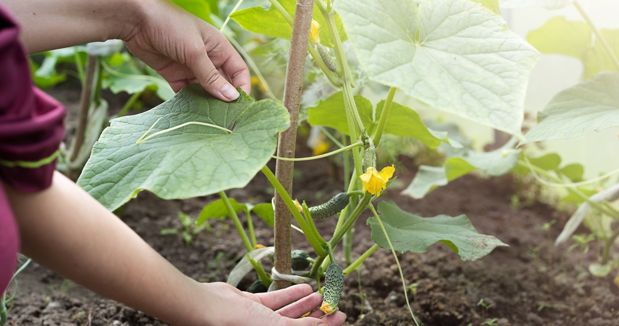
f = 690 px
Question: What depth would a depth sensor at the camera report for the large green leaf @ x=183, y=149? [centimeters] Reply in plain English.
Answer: Depth: 64.3 cm.

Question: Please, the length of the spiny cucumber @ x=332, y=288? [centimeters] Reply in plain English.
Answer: I make the spiny cucumber @ x=332, y=288 about 5.2 cm.

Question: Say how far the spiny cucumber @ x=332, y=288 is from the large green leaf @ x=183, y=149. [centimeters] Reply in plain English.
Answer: Around 20.4 cm.

